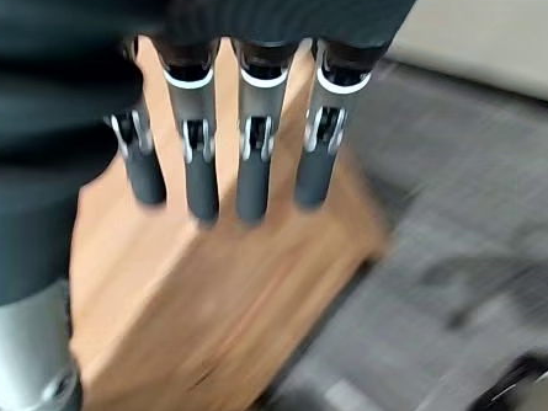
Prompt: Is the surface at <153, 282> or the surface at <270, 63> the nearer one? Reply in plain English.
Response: The surface at <270, 63> is nearer.

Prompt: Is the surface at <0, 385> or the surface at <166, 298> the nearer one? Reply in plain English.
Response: The surface at <0, 385> is nearer.

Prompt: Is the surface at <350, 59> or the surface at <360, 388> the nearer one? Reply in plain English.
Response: The surface at <350, 59> is nearer.

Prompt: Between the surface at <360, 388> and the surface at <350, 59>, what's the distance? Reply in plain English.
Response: I'd say 584 mm.

